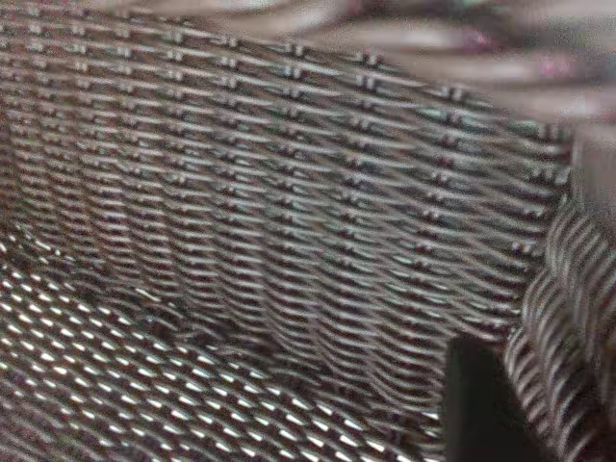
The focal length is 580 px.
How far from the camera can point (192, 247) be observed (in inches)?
9.53

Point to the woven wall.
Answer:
(289, 192)

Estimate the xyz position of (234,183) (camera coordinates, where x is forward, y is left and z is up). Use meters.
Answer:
(0.215, 0.025, 0.019)

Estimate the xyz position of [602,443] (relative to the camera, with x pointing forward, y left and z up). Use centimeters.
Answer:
(12.1, -6.1, -4.2)

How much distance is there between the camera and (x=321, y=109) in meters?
0.183

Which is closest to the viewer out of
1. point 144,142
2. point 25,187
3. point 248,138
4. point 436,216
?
point 436,216

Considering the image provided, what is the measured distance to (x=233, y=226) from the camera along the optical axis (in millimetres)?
225

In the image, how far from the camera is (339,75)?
0.175 meters

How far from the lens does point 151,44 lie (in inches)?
8.06

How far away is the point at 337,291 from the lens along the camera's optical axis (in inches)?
8.42

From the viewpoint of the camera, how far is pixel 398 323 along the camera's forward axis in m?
0.207

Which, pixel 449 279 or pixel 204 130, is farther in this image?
pixel 204 130

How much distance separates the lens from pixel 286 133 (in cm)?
19.4

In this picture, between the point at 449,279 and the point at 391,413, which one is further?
the point at 391,413

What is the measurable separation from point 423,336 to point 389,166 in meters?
0.064

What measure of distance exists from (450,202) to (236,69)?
8.1 centimetres

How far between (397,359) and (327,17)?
0.123 meters

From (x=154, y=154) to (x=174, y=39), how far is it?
48 millimetres
